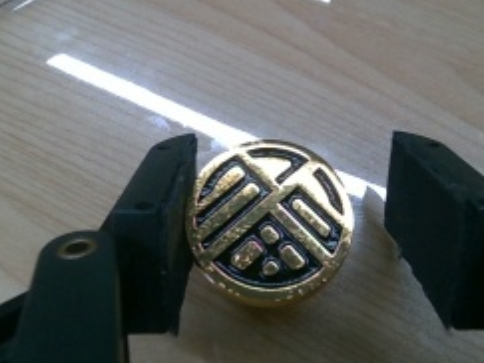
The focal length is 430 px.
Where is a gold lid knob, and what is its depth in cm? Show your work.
Location: (269, 220)
Endpoints: (197, 258), (342, 186)
Apparent size = √((342 − 197)² + (258 − 186)²) = 162 px
Actual size ≈ 3.0 cm
Depth = focal length × actual size ÷ apparent size = 430 × 3.0 ÷ 162 = 8.0 cm
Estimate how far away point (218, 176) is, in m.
0.09
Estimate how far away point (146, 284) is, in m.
0.07
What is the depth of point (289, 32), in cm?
14.4
